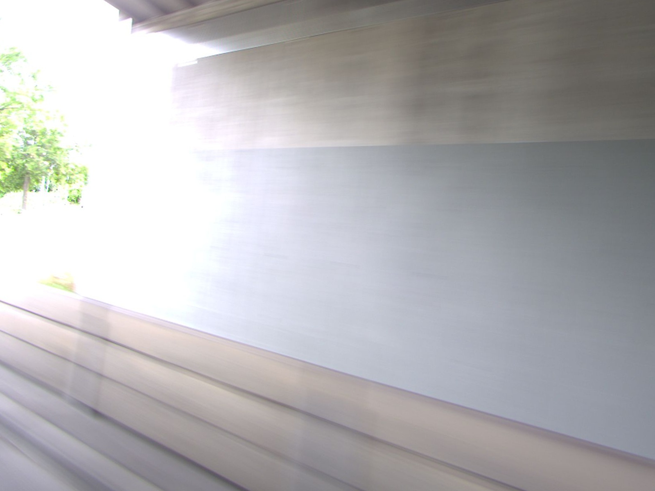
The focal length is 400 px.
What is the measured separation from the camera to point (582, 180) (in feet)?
11.7

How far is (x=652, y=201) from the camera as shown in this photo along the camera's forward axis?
3.30 meters

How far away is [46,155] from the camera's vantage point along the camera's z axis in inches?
1276

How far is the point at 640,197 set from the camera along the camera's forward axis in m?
3.35

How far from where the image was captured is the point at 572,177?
362 centimetres

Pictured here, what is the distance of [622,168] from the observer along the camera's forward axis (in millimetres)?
3433

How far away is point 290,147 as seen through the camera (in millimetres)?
5248

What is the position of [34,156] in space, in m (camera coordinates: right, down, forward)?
(-20.18, -5.85, 28.32)

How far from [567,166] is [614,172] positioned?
36cm

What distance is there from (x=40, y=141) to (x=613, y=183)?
33.9m

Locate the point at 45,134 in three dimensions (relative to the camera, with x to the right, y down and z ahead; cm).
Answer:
(-1967, -741, 2868)

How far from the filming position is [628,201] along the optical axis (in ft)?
11.1

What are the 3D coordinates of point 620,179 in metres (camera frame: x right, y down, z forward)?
(2.51, -0.54, 3.44)

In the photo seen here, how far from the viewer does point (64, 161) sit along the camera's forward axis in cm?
3029
